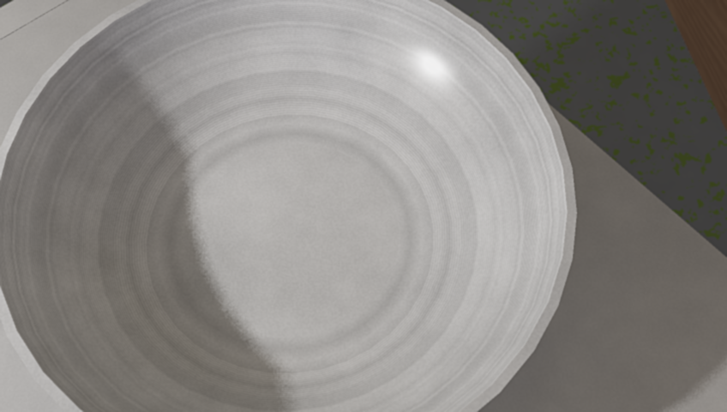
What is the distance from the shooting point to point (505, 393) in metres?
0.281

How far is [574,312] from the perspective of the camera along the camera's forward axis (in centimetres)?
29.4

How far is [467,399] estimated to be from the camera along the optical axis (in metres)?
0.241

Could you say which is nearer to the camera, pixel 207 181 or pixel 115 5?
pixel 207 181

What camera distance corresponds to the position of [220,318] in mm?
287

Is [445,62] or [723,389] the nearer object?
[723,389]

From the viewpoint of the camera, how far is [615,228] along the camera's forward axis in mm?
309

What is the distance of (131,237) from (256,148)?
0.056 m

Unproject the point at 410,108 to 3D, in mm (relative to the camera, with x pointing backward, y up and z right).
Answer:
(-317, 36, 17)

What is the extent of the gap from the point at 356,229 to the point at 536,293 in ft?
0.237

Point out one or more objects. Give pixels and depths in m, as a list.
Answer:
- bowl (283, 211): 0.306 m

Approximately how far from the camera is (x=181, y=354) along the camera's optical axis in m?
0.278

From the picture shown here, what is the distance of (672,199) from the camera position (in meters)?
0.903

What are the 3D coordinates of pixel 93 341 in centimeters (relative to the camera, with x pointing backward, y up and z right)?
(-26.6, -4.2, -8.4)

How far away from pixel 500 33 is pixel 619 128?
0.584 ft

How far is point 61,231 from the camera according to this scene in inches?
11.14

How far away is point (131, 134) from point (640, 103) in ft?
2.513

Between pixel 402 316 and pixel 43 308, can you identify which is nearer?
pixel 43 308
